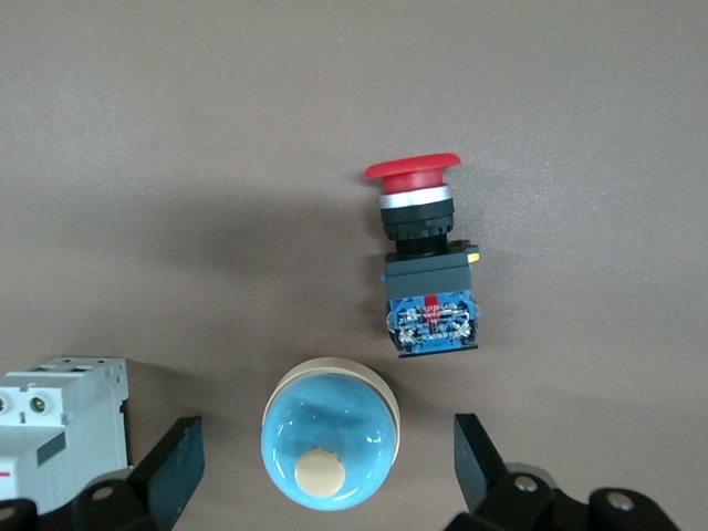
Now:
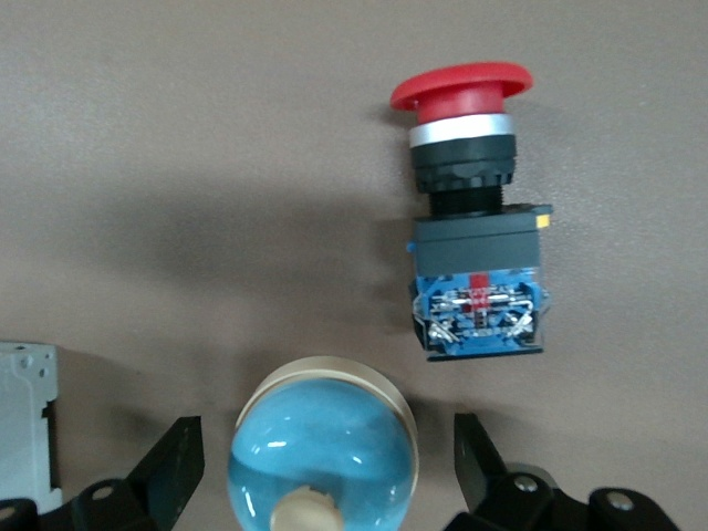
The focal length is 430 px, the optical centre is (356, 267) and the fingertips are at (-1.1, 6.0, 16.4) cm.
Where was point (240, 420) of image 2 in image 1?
[268, 406]
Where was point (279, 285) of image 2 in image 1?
[292, 305]
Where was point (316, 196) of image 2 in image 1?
[318, 236]
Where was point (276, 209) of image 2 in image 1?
[290, 243]
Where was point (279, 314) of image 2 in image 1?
[293, 327]
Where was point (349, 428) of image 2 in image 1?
[347, 408]
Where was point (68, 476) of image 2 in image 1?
[138, 456]
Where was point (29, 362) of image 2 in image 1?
[110, 371]
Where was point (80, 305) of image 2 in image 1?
[143, 327]
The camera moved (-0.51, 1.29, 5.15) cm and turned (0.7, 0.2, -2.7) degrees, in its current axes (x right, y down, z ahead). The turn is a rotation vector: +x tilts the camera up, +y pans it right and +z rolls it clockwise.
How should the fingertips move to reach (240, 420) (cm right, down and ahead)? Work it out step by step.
Same point in image 1: (268, 406)
Lens distortion: small, but the point shifts too little to triangulate reliably
Depth ≈ 14.7 cm
Right of the camera = (x − centre x) × depth / focal length = (240 − 356) × 14.7 / 430 = -4.0 cm
Down from the camera = (y − centre y) × depth / focal length = (420 − 267) × 14.7 / 430 = 5.2 cm
From the fingertips = (right, down, depth) − fingertips = (-4.0, 5.2, 14.7) − (-1.1, 6.0, 16.4) = (-2.9, -0.8, -1.7) cm
Between the fingers? maybe
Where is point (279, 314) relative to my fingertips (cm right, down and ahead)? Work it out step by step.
Same point in image 1: (293, 327)
Lens distortion: small
Corrected for the turn = (293, 327) rotated by (-0.7, -0.2, 2.7) degrees = (288, 329)
Parallax in y = 329 − 314 = 15 px
Pixels from centre = 329 − 267 = 62 px
Depth = (focal length × move down − pixels from centre × move ahead) / parallax = (430 × 1.29 − 62 × 5.15) / 15 = (554.7 − 319.3) / 15 = 235.4 / 15 = 15.7 cm
Right of the camera = (x − centre x) × depth / focal length = (279 − 356) × 15.7 / 430 = -2.8 cm
Down from the camera = (y − centre y) × depth / focal length = (314 − 267) × 15.7 / 430 = 1.7 cm
From the fingertips = (right, down, depth) − fingertips = (-2.8, 1.7, 15.7) − (-1.1, 6.0, 16.4) = (-1.7, -4.3, -0.7) cm
Between the fingers? no
